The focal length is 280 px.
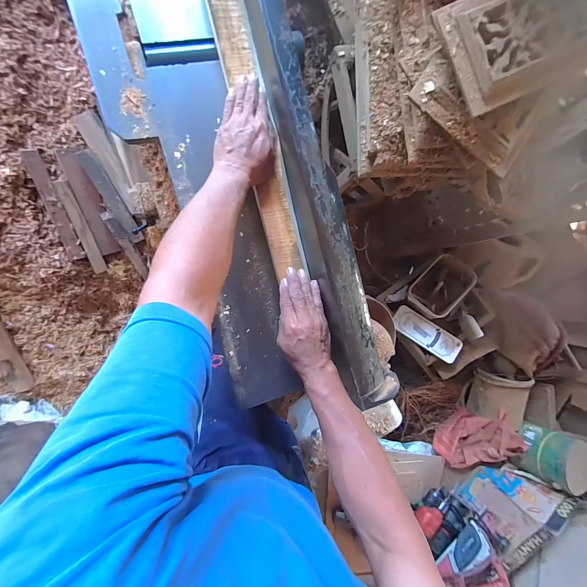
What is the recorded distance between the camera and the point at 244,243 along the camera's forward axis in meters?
0.505

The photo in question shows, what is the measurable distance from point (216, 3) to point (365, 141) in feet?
1.166

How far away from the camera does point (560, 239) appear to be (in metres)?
1.070

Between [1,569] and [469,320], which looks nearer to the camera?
[1,569]

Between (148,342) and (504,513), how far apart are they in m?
1.350

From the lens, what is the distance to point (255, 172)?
437mm

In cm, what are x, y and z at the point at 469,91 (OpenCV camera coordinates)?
(25.5, -29.2, 41.1)

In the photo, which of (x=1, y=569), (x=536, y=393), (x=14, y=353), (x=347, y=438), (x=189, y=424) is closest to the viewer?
(x=1, y=569)

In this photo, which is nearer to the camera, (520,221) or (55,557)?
(55,557)

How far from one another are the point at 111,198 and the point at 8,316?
1.789ft

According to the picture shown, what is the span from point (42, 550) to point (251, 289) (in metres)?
0.404

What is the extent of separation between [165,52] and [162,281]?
464mm

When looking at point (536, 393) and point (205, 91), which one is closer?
point (205, 91)

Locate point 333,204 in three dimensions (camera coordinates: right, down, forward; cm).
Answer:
(6.3, -13.9, 44.4)

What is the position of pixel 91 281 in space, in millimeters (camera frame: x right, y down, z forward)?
(-708, -44, 996)

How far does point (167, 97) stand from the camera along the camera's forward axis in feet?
1.568

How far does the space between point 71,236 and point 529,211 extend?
5.456 feet

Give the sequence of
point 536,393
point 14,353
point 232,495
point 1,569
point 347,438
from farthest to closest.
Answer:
point 536,393 → point 14,353 → point 347,438 → point 232,495 → point 1,569

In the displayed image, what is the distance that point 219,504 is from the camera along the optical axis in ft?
0.748

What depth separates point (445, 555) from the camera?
946 mm

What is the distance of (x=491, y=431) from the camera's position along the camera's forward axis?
3.453 feet

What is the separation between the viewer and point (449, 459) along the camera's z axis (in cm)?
105.8

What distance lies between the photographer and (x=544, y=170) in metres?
1.023
